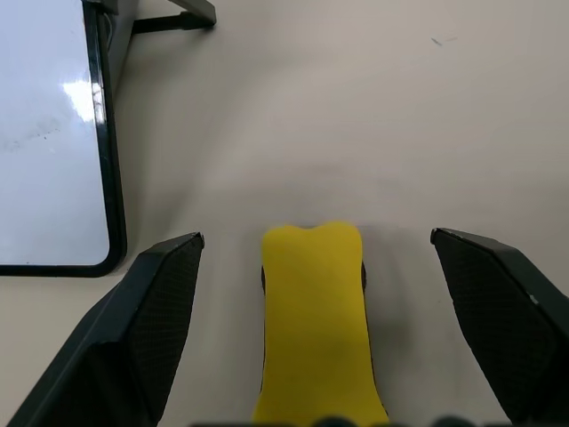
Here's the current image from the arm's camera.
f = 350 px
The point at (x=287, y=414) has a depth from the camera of 85 millimetres.
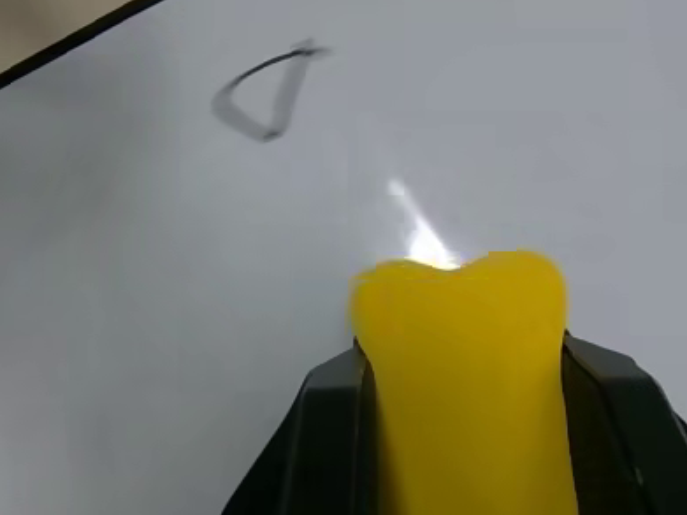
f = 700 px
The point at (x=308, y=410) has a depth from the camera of 76 millimetres.
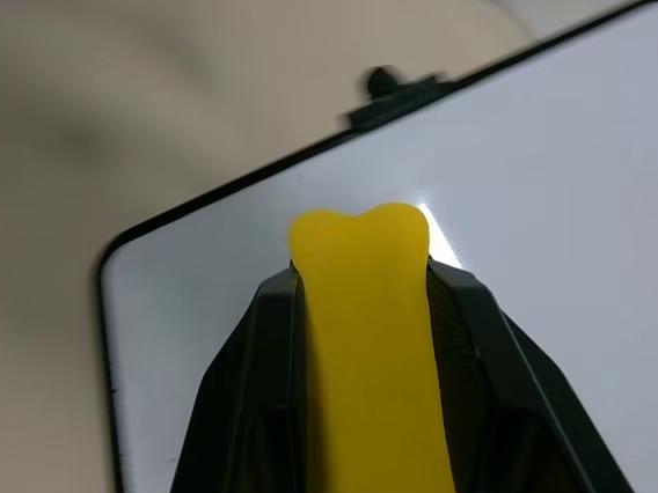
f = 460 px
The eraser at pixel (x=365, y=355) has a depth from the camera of 88 millimetres.
